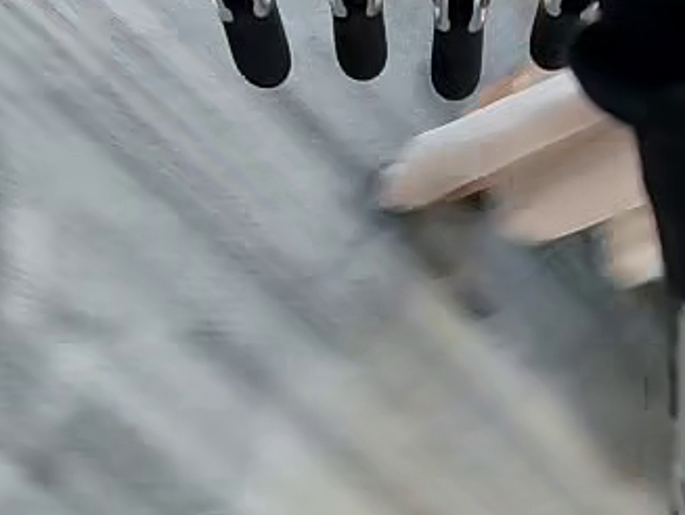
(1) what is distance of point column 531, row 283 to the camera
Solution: ~26.7 inches
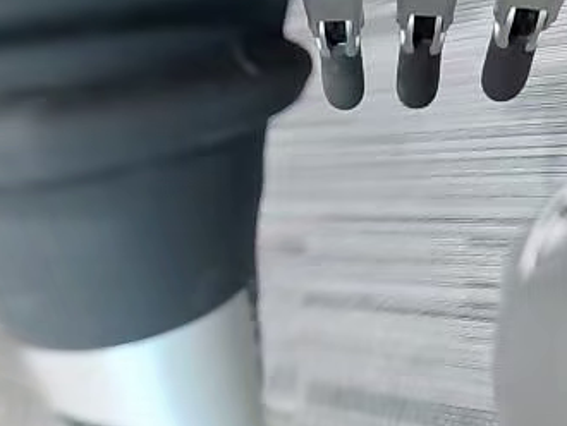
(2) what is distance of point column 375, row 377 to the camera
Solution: ~25.6 inches
